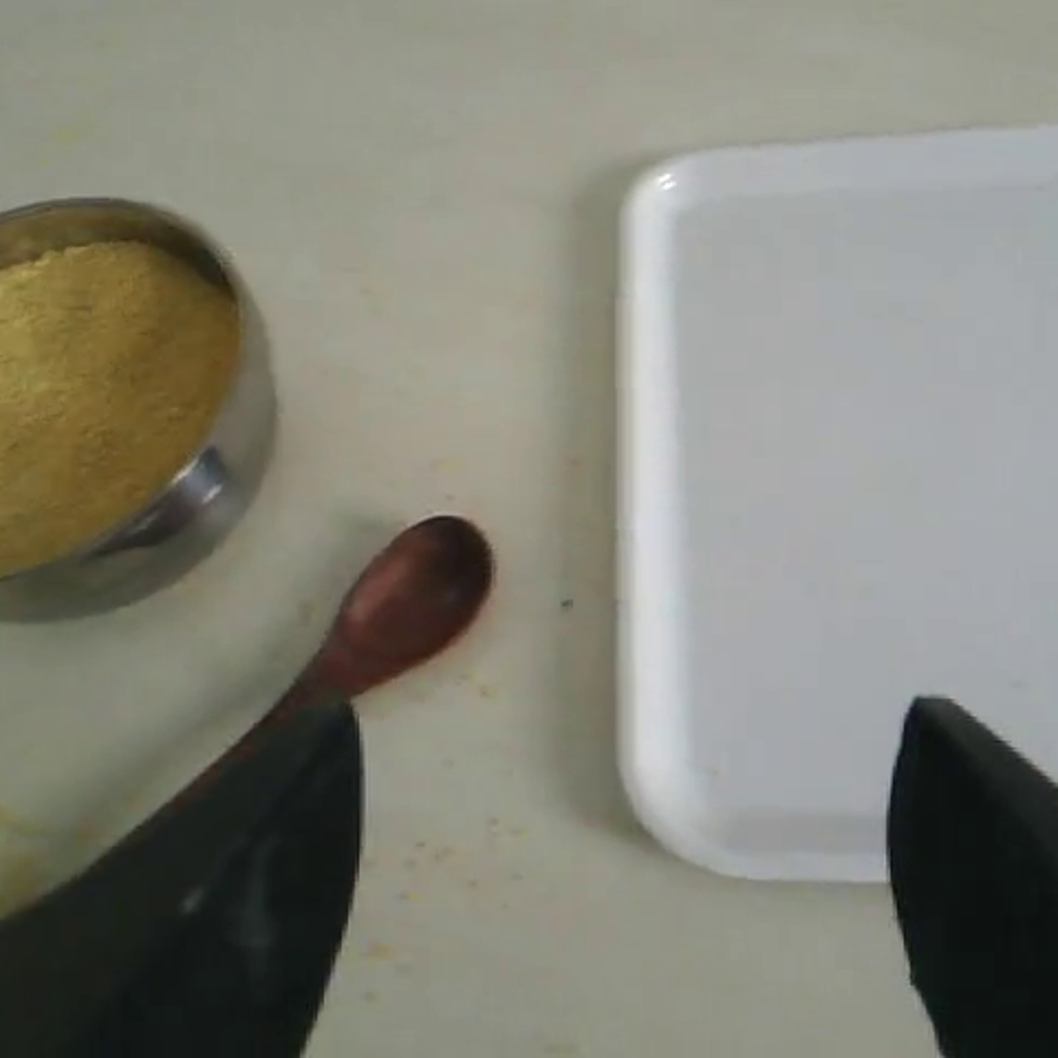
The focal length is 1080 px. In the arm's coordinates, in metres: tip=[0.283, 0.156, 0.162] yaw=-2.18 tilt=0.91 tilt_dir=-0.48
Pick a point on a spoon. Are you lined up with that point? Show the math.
Spoon: at (389, 616)
Going straight down, the gripper lands at: (730, 980)
Offset right in the picture: about -0.097 m
Offset up in the picture: about 0.099 m
Picture right, in the arm's axes = (cos(yaw), sin(yaw)) = (cos(-2.18), sin(-2.18)) = (-0.572, -0.820)
Picture up, in the arm's axes = (-sin(yaw), cos(yaw)) = (0.820, -0.572)
Move = offset right * picture right + offset up * picture up = -0.097 * (-0.572, -0.820) + 0.099 * (0.820, -0.572) = (0.137, 0.023) m
New position = tip + move = (0.283, 0.156) + (0.137, 0.023) = (0.420, 0.179) m
Distance to move = sqrt(0.137^2 + 0.023^2) = 0.139 m
Lined up (within 0.02 m)? 0.139 >= 0.02, so no
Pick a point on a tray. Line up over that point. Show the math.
Tray: at (951, 441)
Going straight down, the gripper lands at: (730, 980)
Offset right in the picture: about 0.075 m
Offset up in the picture: about 0.155 m
Picture right, in the arm's axes = (cos(yaw), sin(yaw)) = (cos(-2.18), sin(-2.18)) = (-0.572, -0.820)
Picture up, in the arm's axes = (-sin(yaw), cos(yaw)) = (0.820, -0.572)
Move = offset right * picture right + offset up * picture up = 0.075 * (-0.572, -0.820) + 0.155 * (0.820, -0.572) = (0.084, -0.150) m
New position = tip + move = (0.283, 0.156) + (0.084, -0.150) = (0.367, 0.006) m
Distance to move = sqrt(0.084^2 + (-0.150)^2) = 0.172 m
Already lined up (within 0.02 m)? 0.172 >= 0.02, so no
